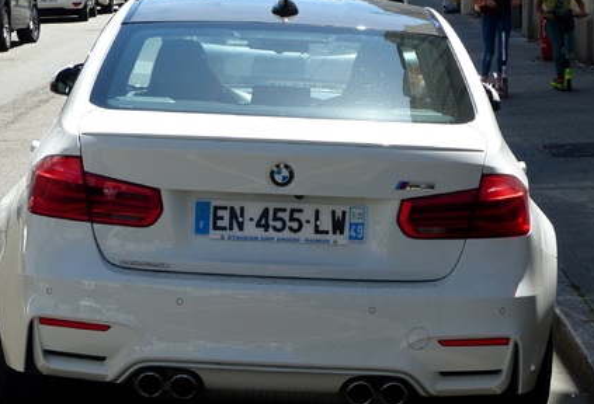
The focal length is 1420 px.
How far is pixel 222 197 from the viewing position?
4.26 m

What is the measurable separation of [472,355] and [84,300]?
3.90 feet

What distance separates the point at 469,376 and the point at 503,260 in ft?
1.23

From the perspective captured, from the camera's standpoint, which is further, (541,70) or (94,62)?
(541,70)

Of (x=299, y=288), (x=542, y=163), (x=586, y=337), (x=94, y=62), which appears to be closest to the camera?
(x=299, y=288)

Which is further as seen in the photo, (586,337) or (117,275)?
(586,337)

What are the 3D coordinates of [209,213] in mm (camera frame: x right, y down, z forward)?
(-262, 36, 4269)

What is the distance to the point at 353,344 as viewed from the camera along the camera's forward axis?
167 inches

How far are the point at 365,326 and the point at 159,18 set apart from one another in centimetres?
167

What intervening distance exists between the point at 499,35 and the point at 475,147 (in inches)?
461

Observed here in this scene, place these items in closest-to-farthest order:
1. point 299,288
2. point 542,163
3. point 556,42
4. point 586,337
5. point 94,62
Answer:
point 299,288 → point 94,62 → point 586,337 → point 542,163 → point 556,42

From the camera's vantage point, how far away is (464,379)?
14.4 feet

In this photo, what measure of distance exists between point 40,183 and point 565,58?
12591 millimetres

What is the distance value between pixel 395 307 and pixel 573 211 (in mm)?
4867

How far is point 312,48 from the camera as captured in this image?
16.8 feet

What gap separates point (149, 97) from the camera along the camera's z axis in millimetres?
4755

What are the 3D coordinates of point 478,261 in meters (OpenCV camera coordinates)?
(0.55, 0.18, 4.33)

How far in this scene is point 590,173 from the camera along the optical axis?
1042cm

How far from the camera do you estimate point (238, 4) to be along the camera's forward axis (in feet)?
18.1

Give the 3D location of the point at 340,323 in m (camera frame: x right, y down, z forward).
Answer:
(0.13, 0.36, 4.23)

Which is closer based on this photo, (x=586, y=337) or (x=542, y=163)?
(x=586, y=337)

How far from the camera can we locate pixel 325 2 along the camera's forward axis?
5729 millimetres

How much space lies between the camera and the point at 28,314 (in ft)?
14.3
